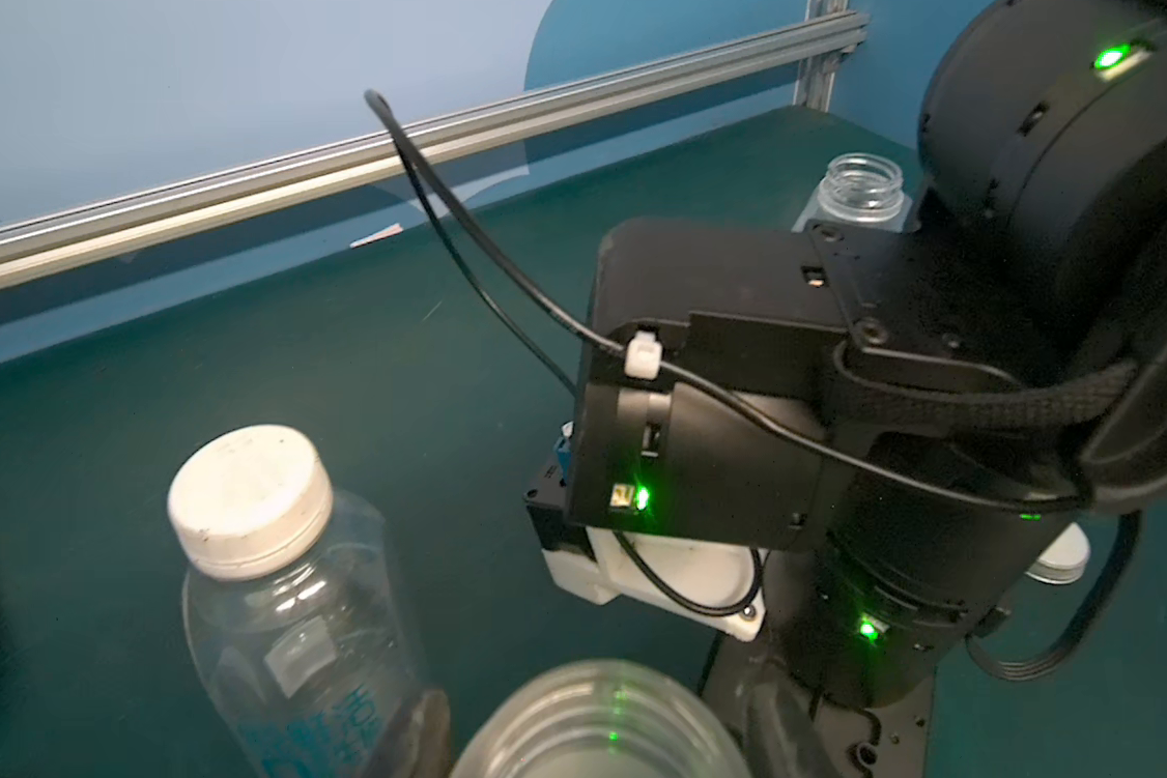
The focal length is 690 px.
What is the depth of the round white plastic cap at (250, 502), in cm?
17.6
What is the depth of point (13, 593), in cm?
33.7
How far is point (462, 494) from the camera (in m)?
0.381
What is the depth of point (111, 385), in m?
0.443
